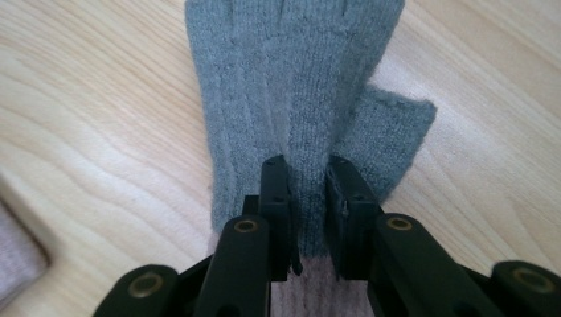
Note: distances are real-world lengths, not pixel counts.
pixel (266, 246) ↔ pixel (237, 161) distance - 6.1 centimetres.
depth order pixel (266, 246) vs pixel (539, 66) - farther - Pixel (539, 66).
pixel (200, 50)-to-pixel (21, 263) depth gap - 2.0 centimetres.
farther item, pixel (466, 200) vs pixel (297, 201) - Pixel (466, 200).
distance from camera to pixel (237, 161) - 11.9 centimetres.
